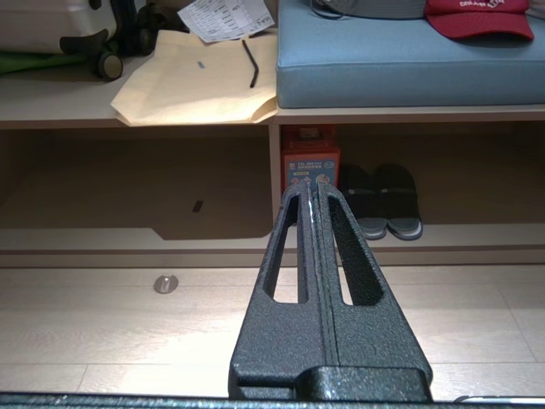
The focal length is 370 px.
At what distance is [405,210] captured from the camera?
925mm

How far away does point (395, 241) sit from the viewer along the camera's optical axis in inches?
35.04

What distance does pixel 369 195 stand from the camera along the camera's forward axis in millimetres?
966

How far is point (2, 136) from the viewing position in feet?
3.426

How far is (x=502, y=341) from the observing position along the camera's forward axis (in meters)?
0.765

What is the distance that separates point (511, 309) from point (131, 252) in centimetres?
90.6

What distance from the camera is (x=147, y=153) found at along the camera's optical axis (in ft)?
3.902

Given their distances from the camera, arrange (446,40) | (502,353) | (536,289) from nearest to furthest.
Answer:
(446,40), (502,353), (536,289)

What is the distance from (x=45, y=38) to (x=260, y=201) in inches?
23.41

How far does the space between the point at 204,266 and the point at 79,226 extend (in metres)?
0.349

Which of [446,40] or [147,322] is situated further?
[147,322]

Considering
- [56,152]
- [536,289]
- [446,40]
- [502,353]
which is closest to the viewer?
[446,40]

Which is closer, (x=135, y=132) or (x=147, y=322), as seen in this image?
(x=147, y=322)

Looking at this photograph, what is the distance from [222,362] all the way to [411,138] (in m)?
0.888

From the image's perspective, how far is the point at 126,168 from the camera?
3.730 ft

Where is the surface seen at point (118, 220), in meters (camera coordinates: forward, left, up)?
(0.983, 0.408, -0.042)

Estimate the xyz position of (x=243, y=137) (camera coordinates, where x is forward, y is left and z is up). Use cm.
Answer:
(122.8, 9.6, 22.2)

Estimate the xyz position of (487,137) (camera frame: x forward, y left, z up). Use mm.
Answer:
(1178, -697, 218)

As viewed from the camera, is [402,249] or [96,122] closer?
[96,122]

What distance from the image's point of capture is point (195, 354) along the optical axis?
77.4cm

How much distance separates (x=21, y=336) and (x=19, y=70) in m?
0.604

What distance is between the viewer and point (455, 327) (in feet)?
2.603

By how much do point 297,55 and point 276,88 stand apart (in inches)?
2.81
